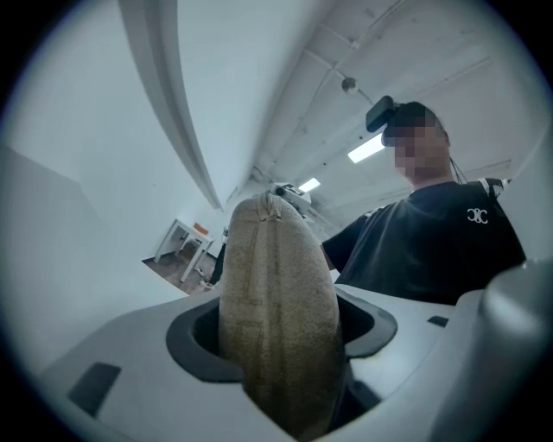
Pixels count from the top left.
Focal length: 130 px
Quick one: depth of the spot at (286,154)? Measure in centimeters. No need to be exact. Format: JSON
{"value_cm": 322}
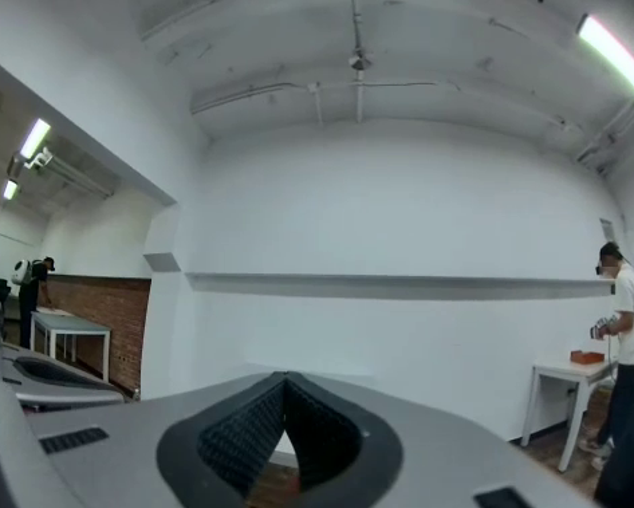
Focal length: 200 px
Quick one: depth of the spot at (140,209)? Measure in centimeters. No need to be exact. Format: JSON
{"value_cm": 205}
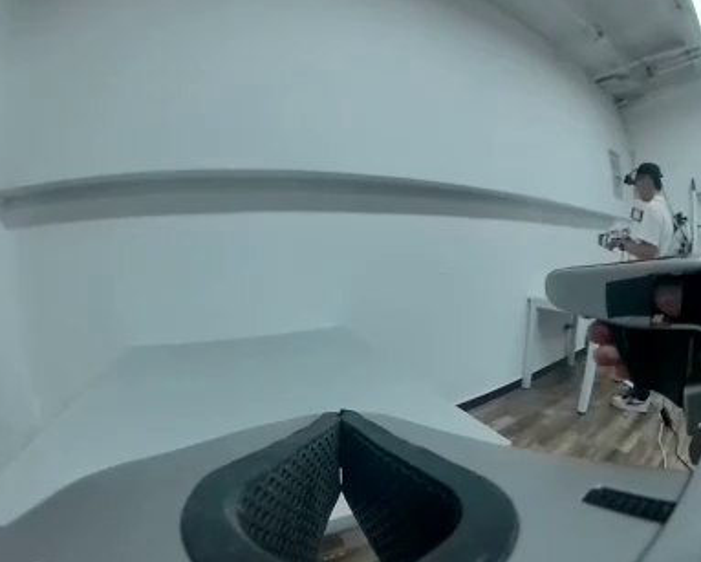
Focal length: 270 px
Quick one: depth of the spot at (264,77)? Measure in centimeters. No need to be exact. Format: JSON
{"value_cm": 104}
